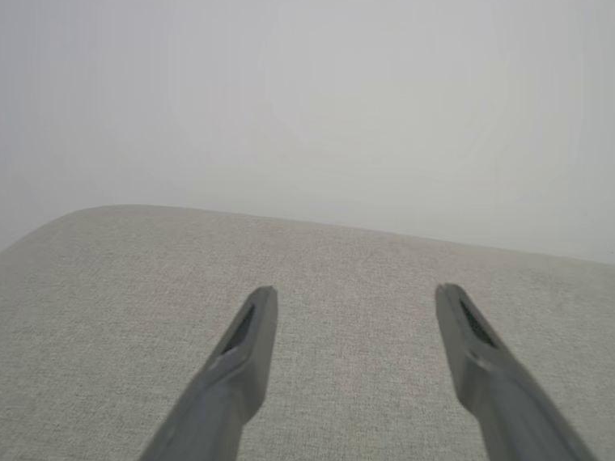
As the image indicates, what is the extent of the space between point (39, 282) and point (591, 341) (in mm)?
486

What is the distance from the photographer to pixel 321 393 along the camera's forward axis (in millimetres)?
263

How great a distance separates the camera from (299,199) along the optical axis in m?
0.666

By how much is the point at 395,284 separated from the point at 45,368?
0.915 feet

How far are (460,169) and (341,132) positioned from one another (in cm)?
20.1

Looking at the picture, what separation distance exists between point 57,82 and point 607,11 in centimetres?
78.2

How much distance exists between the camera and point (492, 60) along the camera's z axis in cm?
54.3

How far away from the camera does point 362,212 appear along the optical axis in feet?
2.194

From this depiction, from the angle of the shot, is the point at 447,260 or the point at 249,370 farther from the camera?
the point at 447,260

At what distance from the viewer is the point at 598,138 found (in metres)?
0.582

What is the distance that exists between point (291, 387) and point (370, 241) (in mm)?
240

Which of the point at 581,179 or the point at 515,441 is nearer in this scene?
the point at 515,441

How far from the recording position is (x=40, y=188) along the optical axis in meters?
0.695

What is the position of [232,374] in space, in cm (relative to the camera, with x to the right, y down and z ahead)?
(-1.5, 2.9, 8.3)

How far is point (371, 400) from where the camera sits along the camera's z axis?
0.259 m

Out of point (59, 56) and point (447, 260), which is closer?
point (447, 260)

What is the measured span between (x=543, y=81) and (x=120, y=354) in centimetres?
62.1

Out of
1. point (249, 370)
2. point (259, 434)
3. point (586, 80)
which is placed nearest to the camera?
point (249, 370)

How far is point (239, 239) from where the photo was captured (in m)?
0.456

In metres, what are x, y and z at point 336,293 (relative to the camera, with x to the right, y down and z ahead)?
(0.026, 0.057, 0.362)

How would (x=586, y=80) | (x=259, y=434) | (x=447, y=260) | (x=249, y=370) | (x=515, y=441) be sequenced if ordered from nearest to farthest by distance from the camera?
(x=515, y=441)
(x=249, y=370)
(x=259, y=434)
(x=447, y=260)
(x=586, y=80)

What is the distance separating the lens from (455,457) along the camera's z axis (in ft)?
0.741

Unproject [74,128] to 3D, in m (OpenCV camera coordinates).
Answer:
(-0.346, -0.154, 0.643)
